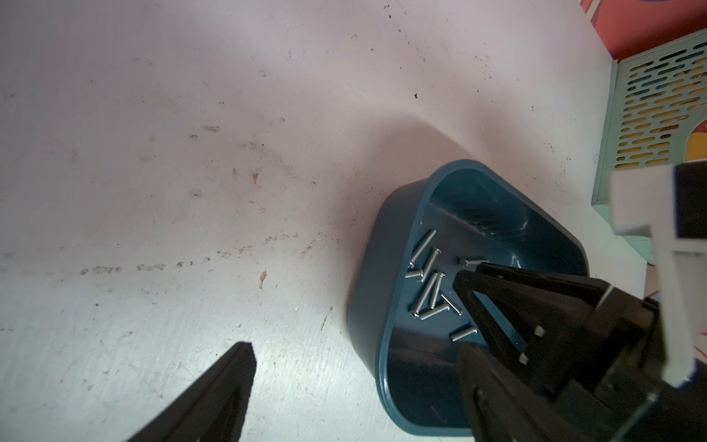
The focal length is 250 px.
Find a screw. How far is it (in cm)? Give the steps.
Location: (416, 309)
Edges: (412, 315), (436, 277)
Span in the image = √((436 − 412)² + (315 − 277)²) = 45 px
Real span ≈ 4.0 cm
Distance from the camera = focal length × real span ÷ span in the image = 250 × 4.0 ÷ 45 = 22.2 cm
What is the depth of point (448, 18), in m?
0.25
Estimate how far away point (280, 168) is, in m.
0.17
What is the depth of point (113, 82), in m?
0.13
